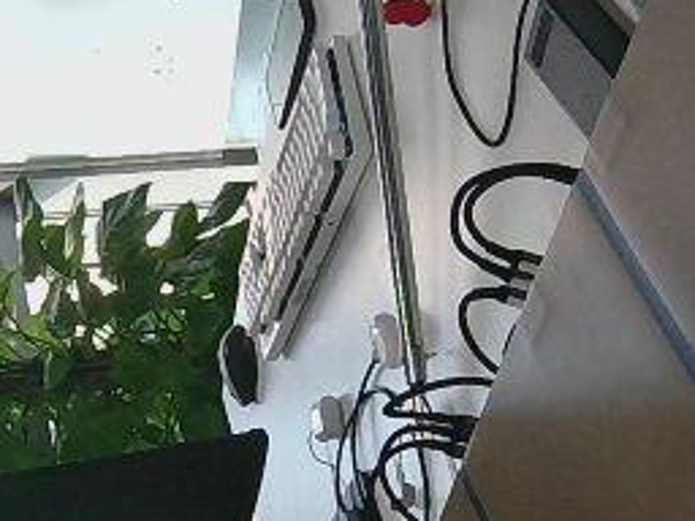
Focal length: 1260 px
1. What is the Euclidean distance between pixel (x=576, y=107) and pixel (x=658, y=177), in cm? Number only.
16.1
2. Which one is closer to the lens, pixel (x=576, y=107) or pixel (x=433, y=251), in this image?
pixel (x=576, y=107)
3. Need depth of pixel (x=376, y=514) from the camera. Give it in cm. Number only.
116.8
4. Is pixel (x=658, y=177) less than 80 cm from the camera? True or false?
True
